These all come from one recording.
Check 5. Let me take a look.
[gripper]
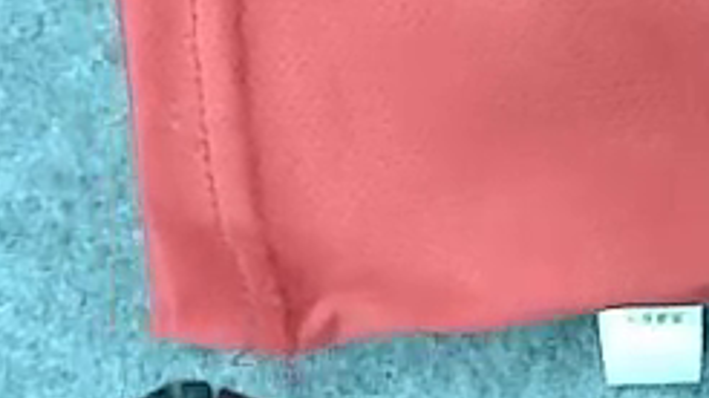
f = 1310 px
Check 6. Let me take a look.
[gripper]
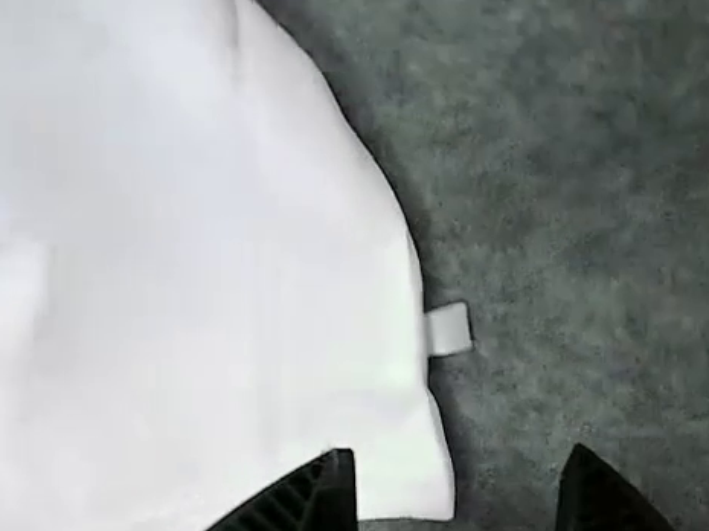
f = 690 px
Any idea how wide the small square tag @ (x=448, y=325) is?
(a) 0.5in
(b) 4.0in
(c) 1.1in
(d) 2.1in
a

